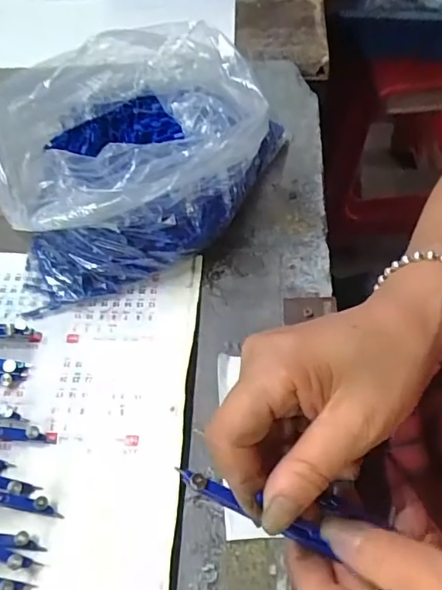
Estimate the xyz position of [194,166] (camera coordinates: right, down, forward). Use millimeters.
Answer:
(-18, -85, 340)

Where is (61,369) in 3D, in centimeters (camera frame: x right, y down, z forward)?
(-11.0, 5.1, 35.0)

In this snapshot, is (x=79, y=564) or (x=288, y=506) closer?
(x=288, y=506)

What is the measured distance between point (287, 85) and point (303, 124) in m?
0.062

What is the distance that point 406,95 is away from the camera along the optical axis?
0.847 meters

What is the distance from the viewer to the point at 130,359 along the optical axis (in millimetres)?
348

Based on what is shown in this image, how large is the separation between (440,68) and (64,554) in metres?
0.839

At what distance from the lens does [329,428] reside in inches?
8.27

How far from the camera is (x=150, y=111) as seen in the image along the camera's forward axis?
43.2 centimetres

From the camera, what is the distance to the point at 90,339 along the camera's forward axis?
0.360 m

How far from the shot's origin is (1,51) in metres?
0.781

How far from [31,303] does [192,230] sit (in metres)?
0.134

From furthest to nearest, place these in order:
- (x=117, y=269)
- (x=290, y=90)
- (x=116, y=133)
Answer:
(x=290, y=90)
(x=116, y=133)
(x=117, y=269)

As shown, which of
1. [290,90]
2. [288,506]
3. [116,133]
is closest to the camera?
[288,506]

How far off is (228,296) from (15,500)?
0.189 metres

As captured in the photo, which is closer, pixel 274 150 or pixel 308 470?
pixel 308 470

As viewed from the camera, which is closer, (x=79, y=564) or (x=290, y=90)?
(x=79, y=564)

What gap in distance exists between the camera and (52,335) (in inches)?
14.40

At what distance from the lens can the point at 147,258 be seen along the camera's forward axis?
357 millimetres

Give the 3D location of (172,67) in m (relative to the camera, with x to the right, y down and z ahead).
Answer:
(-0.039, -0.182, 0.411)

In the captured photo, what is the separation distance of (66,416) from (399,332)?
219 millimetres

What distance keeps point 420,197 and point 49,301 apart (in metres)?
0.858

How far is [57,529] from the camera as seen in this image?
29.3cm
